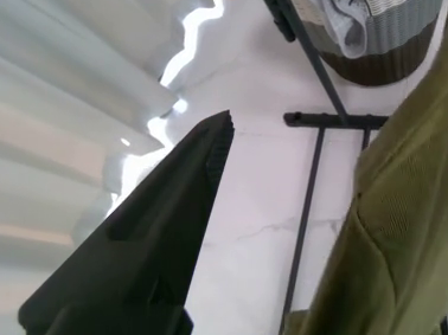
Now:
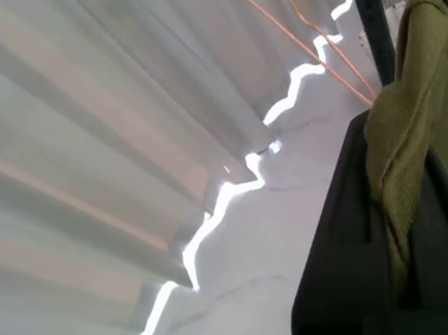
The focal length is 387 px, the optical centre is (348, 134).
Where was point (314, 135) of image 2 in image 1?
[222, 87]
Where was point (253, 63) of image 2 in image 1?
[130, 14]
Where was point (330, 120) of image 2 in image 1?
[236, 68]
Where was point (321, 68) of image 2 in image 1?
[220, 9]
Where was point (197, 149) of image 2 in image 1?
[81, 125]
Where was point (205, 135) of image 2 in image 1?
[86, 107]
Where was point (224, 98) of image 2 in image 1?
[101, 60]
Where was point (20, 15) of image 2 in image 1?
out of view
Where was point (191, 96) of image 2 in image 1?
[54, 63]
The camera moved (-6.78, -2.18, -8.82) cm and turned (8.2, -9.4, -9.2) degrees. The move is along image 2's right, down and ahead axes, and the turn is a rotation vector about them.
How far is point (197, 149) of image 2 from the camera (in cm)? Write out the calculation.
Same point in image 1: (81, 125)
Lens distortion: too large to triangulate
Estimated depth ≈ 127.1 cm
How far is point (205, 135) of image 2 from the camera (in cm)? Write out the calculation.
Same point in image 1: (86, 107)
Lens distortion: too large to triangulate
Estimated depth ≈ 122.7 cm
